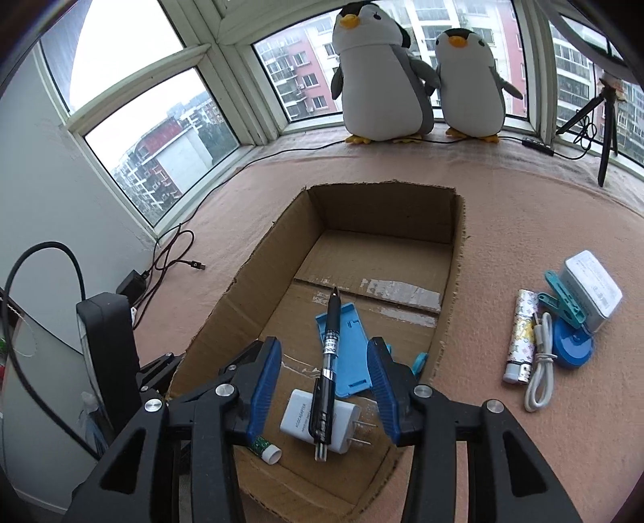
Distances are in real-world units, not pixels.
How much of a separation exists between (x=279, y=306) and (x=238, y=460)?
0.155 metres

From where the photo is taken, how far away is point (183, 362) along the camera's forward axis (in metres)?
0.172

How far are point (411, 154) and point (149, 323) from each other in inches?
20.00

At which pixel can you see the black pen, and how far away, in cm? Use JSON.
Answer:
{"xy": [328, 362], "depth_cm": 16.4}

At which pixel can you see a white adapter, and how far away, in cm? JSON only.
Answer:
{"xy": [297, 414], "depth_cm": 15.0}

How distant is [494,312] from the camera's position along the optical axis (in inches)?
6.81

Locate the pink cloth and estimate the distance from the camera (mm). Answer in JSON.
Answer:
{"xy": [523, 241], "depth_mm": 197}

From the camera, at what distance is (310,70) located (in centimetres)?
46.8

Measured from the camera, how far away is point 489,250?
0.682 feet

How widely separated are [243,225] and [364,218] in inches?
8.32

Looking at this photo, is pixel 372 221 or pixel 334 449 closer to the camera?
pixel 334 449

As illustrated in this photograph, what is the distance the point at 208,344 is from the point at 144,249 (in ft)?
1.275

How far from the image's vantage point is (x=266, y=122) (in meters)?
0.589

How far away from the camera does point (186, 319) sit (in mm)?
295

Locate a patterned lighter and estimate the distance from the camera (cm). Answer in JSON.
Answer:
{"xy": [521, 334], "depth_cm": 14.3}

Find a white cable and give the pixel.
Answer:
[541, 374]

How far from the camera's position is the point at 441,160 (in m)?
0.324

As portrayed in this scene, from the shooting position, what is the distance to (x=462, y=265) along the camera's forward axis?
0.211 m

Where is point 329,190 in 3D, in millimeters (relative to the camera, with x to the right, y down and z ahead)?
(7, -93, 252)

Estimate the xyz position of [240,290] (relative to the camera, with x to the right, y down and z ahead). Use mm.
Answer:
(-74, 10, 214)

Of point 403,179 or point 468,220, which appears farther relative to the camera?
point 403,179

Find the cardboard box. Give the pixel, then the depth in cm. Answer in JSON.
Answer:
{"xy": [382, 213], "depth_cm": 24.0}

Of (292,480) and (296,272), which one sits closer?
(292,480)
